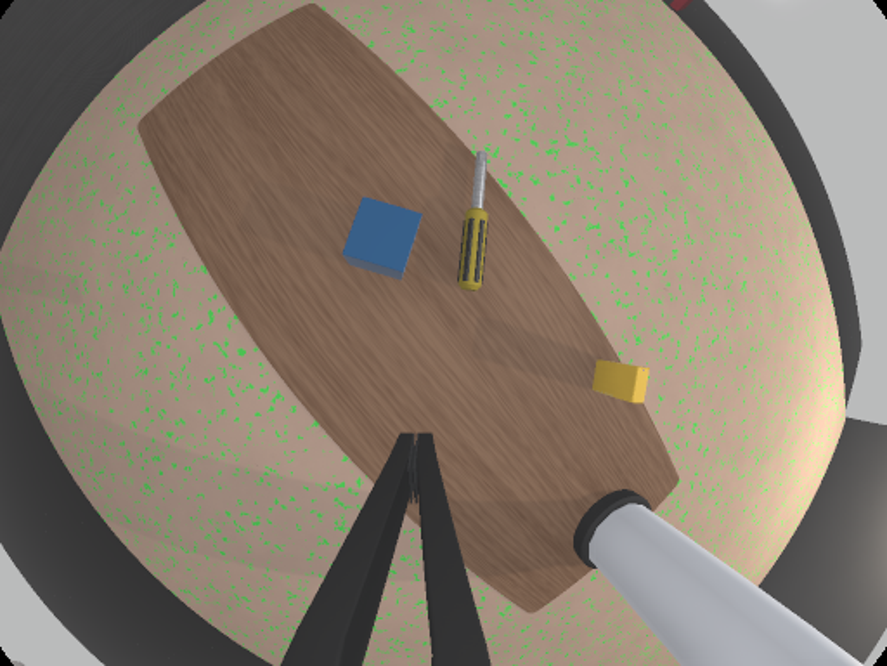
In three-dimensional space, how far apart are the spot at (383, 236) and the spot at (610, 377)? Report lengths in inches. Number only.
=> 7.9
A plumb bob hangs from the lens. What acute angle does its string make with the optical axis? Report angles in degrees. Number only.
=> 9
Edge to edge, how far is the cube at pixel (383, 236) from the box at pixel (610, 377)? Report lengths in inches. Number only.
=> 6.9
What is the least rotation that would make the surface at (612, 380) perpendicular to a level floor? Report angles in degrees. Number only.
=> 0
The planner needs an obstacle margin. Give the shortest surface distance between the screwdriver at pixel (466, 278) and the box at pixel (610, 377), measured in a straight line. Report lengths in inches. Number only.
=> 4.8
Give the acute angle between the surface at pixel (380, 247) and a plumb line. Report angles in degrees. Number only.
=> 90
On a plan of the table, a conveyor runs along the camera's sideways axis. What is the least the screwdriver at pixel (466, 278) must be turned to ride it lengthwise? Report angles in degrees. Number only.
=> 84
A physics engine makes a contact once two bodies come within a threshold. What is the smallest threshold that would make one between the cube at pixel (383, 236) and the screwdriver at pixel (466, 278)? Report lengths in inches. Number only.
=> 1.3
